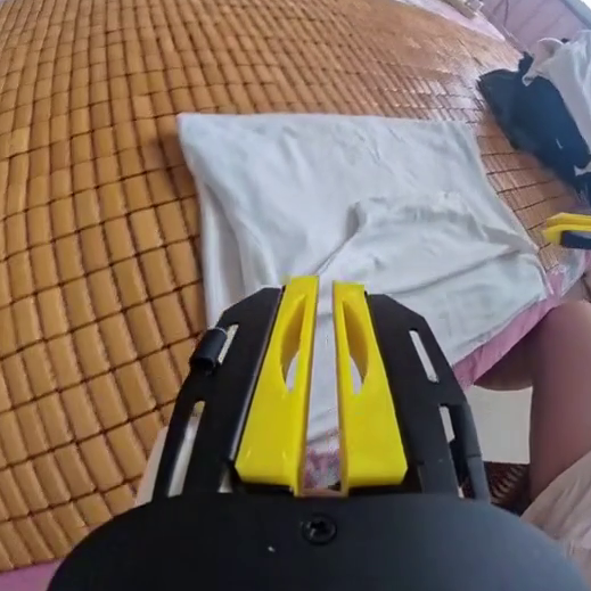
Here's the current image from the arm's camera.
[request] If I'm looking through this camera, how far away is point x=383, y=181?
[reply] About 15.1 inches.
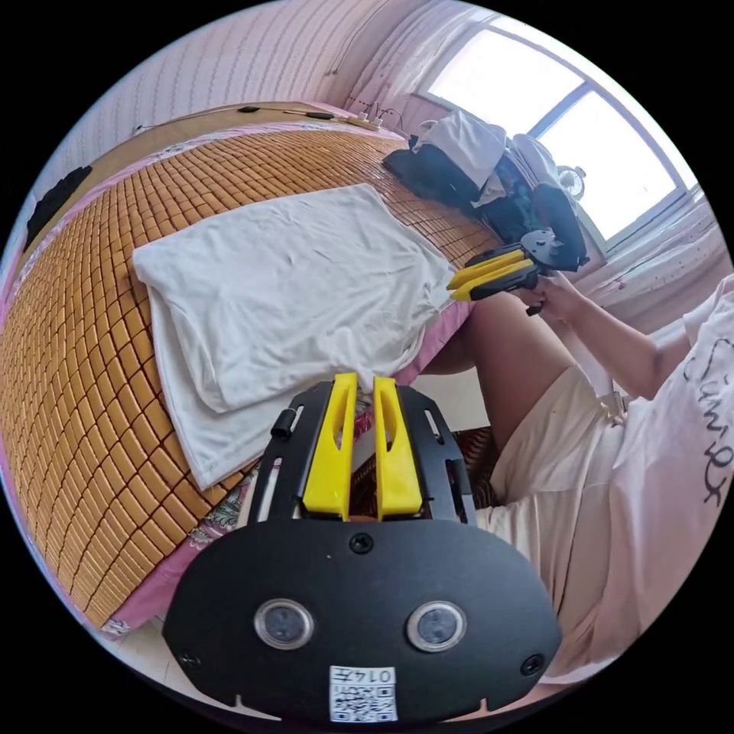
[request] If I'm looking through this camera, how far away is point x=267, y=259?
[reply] About 9.9 inches.
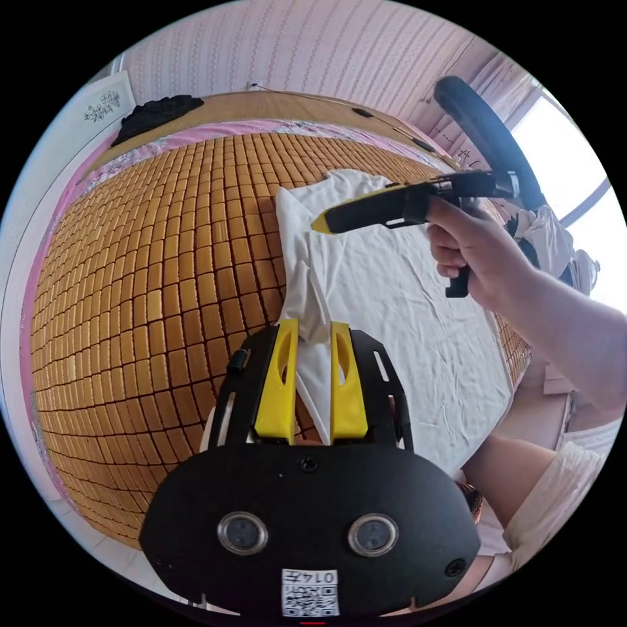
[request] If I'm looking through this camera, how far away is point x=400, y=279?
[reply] About 10.7 inches.
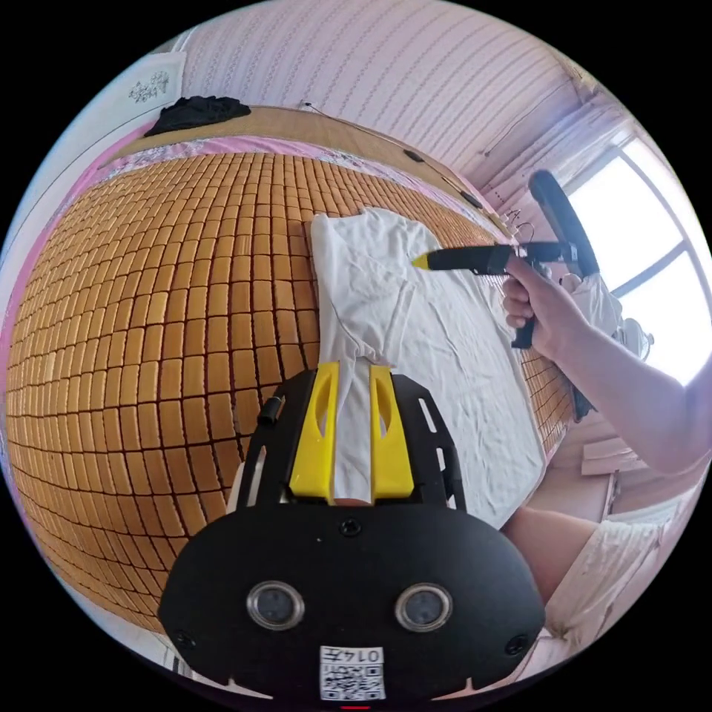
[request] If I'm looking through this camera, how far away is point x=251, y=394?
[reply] About 7.1 inches.
